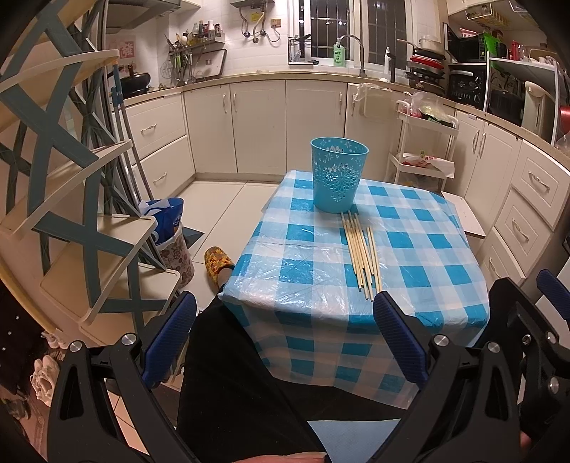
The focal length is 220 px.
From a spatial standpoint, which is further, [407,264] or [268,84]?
[268,84]

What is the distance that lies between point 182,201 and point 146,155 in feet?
2.06

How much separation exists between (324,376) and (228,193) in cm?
131.6

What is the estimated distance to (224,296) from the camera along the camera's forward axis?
34.3 centimetres

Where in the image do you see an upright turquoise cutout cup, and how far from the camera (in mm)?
[338, 175], 452 mm

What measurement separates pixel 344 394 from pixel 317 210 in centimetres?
51.3

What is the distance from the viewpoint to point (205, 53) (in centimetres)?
135.4

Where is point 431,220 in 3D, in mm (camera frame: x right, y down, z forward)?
(403, -31, 499)

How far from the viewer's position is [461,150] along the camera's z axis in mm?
934

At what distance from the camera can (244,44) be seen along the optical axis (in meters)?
1.35

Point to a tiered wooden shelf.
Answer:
(91, 204)

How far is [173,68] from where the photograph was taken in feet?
4.57

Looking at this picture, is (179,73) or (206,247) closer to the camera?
(206,247)

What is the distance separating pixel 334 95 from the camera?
1114 millimetres

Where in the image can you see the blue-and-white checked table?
[420, 249]

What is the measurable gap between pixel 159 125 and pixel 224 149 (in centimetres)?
52.1

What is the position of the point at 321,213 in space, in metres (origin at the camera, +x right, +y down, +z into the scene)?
(0.092, -0.043, 0.523)

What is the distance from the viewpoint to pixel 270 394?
27.8 centimetres

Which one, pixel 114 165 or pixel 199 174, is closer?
pixel 114 165

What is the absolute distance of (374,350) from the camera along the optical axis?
1.155ft
